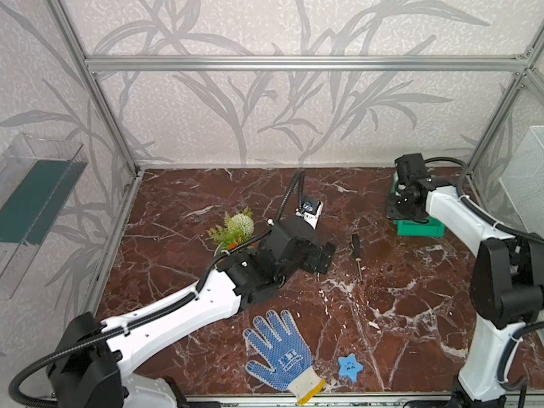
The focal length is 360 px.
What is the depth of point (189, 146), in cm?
121.0
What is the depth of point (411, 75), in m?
1.02
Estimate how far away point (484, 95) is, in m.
1.07
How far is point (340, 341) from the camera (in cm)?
86.3
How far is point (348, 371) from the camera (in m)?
0.81
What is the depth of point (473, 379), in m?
0.63
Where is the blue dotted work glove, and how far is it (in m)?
(291, 370), 0.817 m
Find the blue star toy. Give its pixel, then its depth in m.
(350, 367), 0.811 m
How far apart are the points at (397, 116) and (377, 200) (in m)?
0.27
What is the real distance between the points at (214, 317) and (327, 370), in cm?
42.7
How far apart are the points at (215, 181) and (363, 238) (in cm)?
52.6
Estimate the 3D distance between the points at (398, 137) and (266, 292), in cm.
83.4
